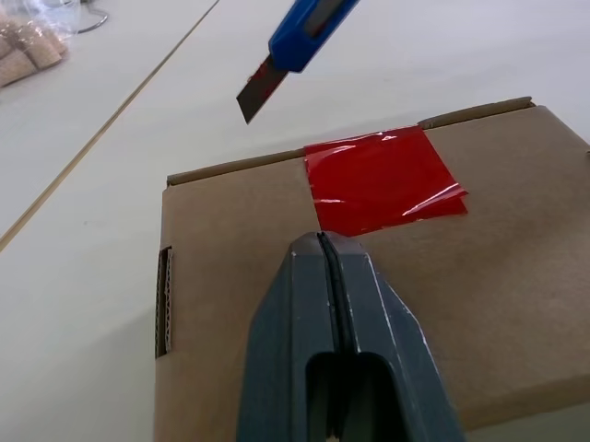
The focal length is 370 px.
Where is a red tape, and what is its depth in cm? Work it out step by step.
Pixel: (383, 180)
Endpoints: (312, 195), (446, 167)
Apparent size = sqrt((446 - 312)**2 + (195 - 167)**2) = 137 px
Real size ~ 4.5 cm
Distance = focal length * real size / apparent size = 370 * 4.5 / 137 = 12.2 cm
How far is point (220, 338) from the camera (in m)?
0.09
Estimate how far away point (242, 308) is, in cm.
9.4
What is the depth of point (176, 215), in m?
0.12
